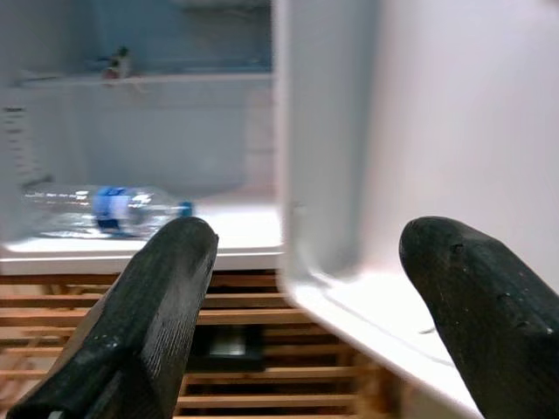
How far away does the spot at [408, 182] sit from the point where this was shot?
0.228 m
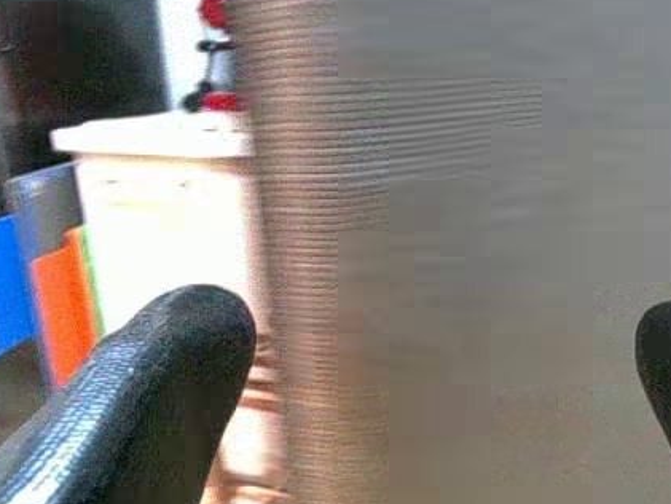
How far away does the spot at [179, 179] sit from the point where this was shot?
0.997 m
